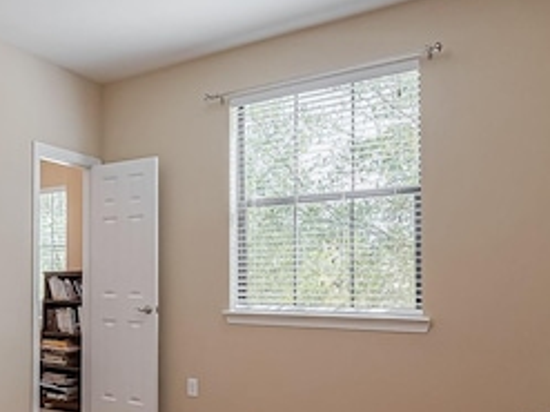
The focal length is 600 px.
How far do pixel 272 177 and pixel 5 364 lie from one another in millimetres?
2130

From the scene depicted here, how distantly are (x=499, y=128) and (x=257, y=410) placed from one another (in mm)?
2116

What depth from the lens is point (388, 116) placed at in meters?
3.79

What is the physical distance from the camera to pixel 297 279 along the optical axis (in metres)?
3.91

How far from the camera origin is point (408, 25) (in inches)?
148

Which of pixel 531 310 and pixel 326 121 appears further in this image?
pixel 326 121

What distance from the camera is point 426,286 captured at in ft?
11.7

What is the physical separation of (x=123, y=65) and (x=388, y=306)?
246 centimetres

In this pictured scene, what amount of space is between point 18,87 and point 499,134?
9.33ft

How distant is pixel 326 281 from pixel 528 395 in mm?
1170

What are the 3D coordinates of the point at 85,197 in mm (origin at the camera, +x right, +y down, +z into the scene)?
(-1488, -76, 4513)

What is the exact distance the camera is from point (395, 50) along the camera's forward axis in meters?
3.78

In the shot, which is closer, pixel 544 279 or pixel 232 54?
pixel 544 279

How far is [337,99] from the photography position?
394 centimetres

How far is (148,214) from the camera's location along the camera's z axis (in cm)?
424

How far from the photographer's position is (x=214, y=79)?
14.0 ft

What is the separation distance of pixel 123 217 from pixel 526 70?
8.41ft

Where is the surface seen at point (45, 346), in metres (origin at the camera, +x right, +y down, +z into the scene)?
(-1.98, 1.21, 4.80)

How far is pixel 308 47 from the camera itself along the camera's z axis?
4.01m

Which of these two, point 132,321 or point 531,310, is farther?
point 132,321

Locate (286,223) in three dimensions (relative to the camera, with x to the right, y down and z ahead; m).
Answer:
(0.03, 0.13, 3.98)
